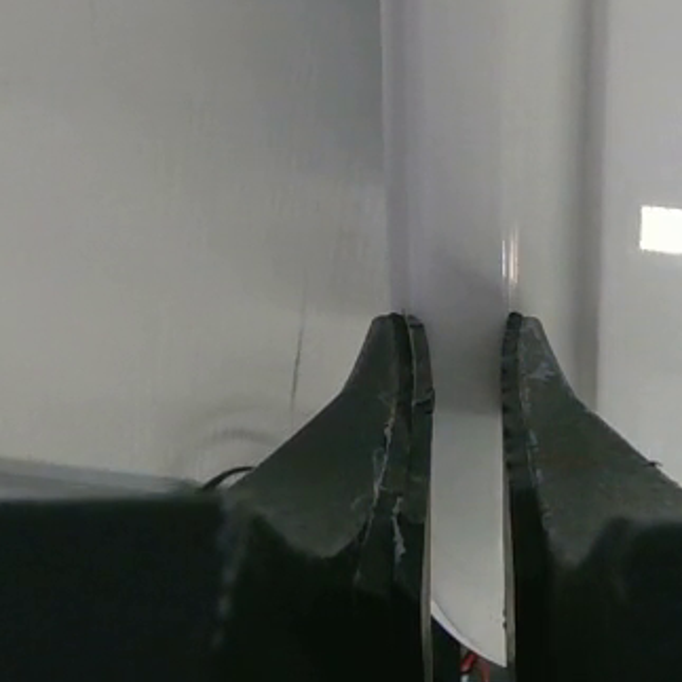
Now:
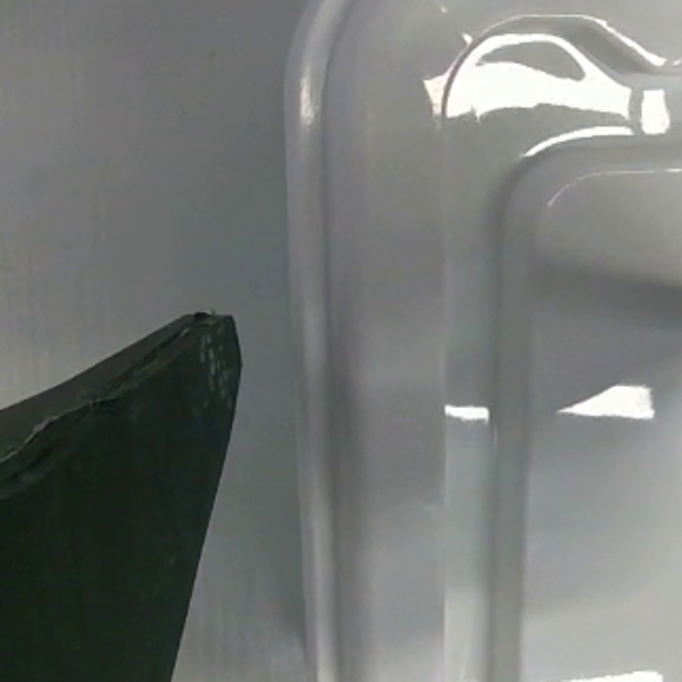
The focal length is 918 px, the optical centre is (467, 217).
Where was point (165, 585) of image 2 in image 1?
on the gripper
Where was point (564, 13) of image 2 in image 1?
out of view
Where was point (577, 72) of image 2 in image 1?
out of view
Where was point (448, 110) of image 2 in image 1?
out of view
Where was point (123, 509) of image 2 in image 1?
on the gripper
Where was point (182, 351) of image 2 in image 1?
on the gripper
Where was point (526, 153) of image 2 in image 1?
out of view
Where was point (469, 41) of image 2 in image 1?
out of view
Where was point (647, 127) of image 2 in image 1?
out of view
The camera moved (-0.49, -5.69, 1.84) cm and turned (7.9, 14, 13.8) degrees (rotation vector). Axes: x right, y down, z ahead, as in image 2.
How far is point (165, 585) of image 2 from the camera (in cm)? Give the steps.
Match in image 1: it moves with the camera, so can't triangulate
Depth ~ 11.8 cm
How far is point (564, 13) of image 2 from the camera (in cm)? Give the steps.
Match in image 1: out of view, so can't triangulate
Depth ~ 13.4 cm
